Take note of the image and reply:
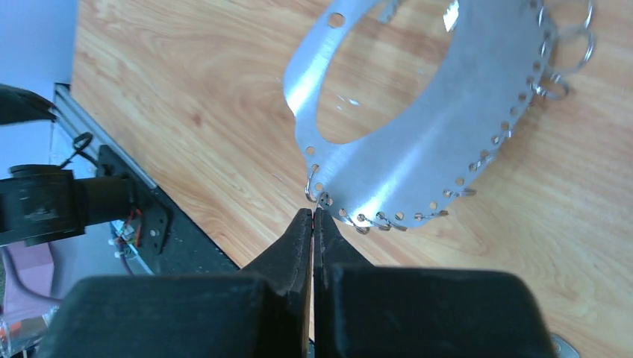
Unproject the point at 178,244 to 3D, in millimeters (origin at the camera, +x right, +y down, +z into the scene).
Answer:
(-172, 86, 407)

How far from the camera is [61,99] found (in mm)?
575

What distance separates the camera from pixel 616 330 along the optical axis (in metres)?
0.175

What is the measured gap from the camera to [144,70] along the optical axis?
414 mm

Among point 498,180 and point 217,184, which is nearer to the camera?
point 498,180

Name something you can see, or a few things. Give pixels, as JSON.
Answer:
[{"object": "keyring", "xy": [589, 51]}]

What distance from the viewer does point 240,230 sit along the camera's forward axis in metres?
0.340

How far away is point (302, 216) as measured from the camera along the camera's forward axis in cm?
12.7

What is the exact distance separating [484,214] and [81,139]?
494mm

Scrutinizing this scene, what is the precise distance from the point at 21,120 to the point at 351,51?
206mm

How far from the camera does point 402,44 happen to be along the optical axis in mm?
223

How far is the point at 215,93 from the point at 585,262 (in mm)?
334

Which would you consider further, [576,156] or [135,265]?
[135,265]

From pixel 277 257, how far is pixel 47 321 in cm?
93.9

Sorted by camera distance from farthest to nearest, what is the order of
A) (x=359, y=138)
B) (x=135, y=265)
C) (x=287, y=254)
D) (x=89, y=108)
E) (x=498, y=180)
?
(x=89, y=108), (x=135, y=265), (x=359, y=138), (x=498, y=180), (x=287, y=254)

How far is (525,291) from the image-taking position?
33 mm

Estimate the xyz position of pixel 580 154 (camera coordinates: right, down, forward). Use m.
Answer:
(0.147, -0.013, 0.175)

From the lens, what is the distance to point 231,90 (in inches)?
12.80
